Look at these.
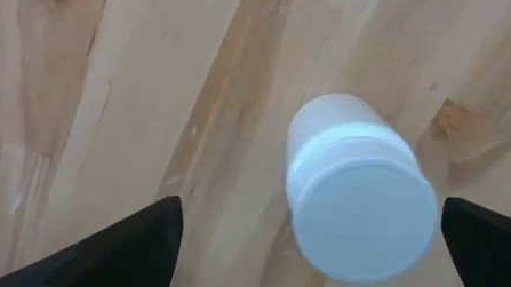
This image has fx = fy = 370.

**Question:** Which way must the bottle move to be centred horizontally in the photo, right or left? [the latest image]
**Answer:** Left

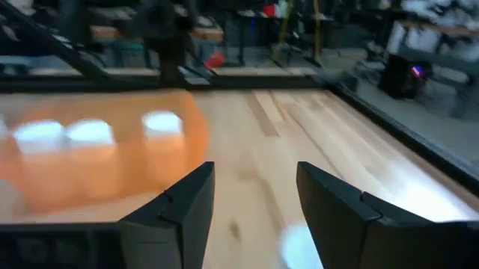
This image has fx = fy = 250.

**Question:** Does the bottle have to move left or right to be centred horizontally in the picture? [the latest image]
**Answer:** Right

